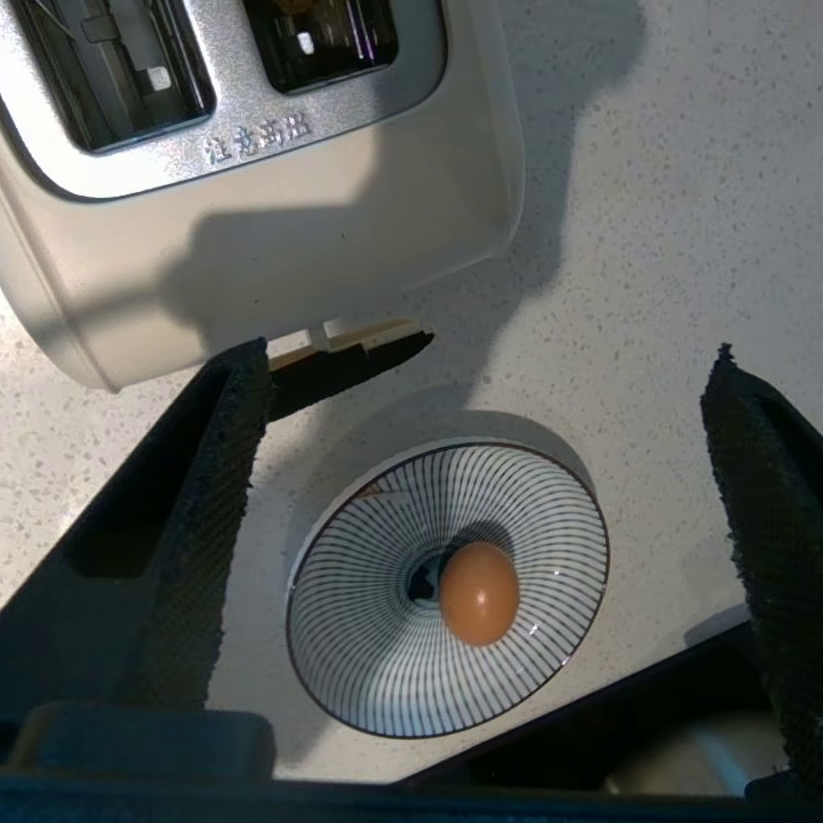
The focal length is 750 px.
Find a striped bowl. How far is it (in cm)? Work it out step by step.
Position in the image: (412, 684)
Edge pixels: (316, 699), (573, 474)
Span in the image = √((573 - 316)² + (699 - 474)²) = 342 px
True span ≈ 17.8 cm
Depth = focal length × true span / span in the image = 750 × 17.8 / 342 = 39.0 cm
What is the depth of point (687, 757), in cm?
48.6
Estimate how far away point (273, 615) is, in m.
0.391
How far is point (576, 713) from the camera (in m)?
0.495
